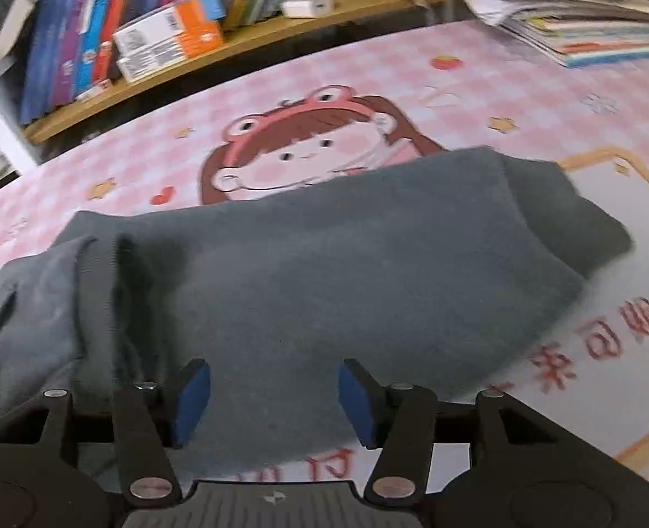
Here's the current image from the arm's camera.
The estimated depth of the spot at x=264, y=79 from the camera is 463mm.
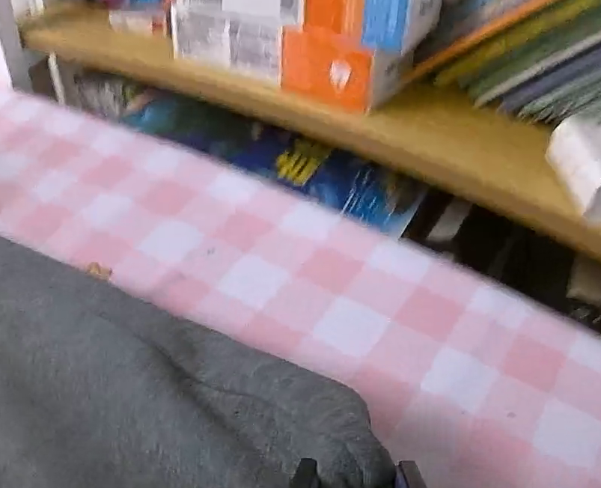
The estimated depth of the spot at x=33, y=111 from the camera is 389mm.
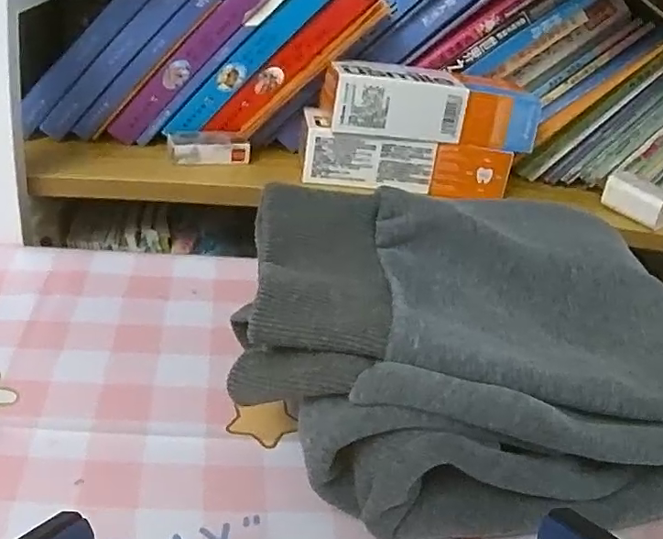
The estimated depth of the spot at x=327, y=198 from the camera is 300mm.
